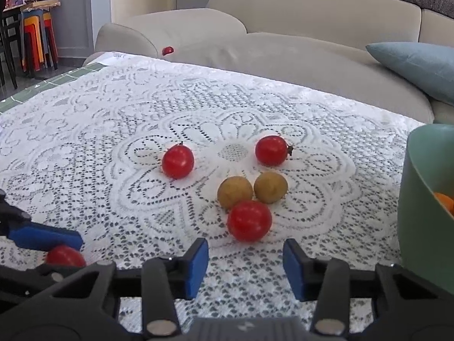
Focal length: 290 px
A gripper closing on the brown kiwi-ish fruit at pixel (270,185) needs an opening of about 2.8 cm.
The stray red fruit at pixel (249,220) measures 3.2 cm across.
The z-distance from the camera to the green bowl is 22.2 cm.
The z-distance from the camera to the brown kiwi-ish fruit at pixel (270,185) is 23.2 cm.
